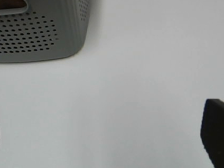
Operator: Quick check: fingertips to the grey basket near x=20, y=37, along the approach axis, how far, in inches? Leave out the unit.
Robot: 11.6
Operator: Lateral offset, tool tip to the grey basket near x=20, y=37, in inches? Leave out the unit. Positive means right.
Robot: -4.6
